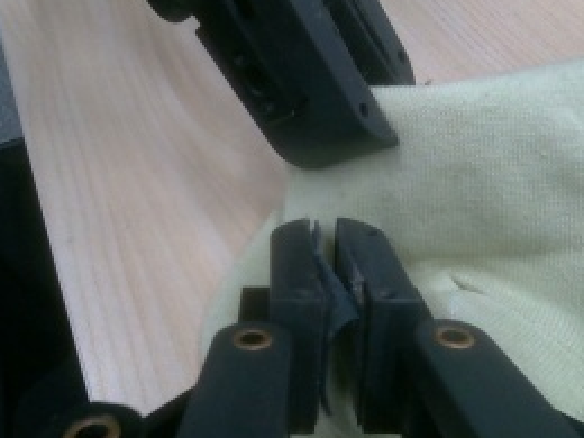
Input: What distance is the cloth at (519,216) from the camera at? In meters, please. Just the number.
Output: 0.104
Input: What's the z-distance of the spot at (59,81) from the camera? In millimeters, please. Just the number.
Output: 164
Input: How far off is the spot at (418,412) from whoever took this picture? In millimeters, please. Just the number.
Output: 64
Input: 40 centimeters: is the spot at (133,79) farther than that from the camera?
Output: No
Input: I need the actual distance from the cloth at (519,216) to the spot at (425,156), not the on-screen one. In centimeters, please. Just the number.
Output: 2.3
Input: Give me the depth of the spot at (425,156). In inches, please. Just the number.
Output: 4.2
